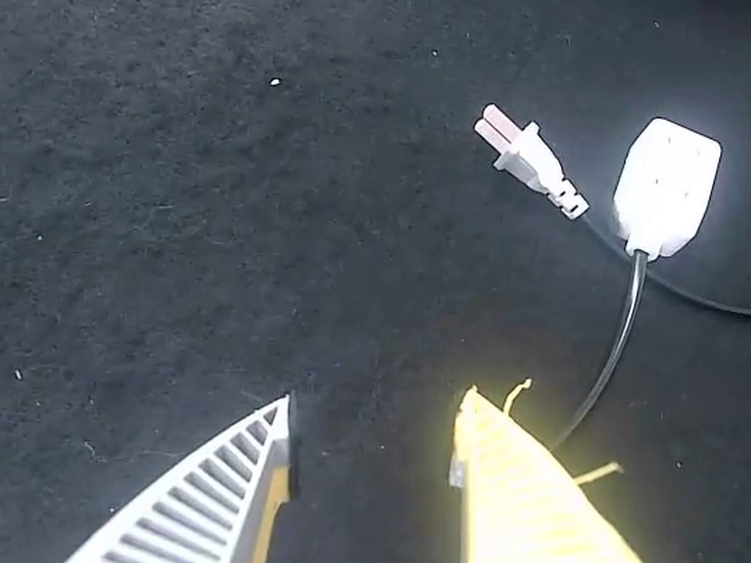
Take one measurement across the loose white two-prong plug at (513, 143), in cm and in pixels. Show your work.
Physical span ≈ 4.7 cm
Edges: (479, 120), (573, 185)
Apparent span = sqrt((573 - 479)^2 + (185 - 120)^2) = 114 px
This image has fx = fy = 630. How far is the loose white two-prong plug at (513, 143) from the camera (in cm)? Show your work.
Distance from the camera = focal length * physical span / apparent span = 630 * 4.7 / 114 = 26.0 cm
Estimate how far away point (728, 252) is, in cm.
26.3
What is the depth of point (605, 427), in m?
0.219
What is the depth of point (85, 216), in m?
0.228
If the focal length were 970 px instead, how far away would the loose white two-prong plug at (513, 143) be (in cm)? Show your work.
Distance from the camera = focal length * physical span / apparent span = 970 * 4.7 / 114 = 40.0 cm
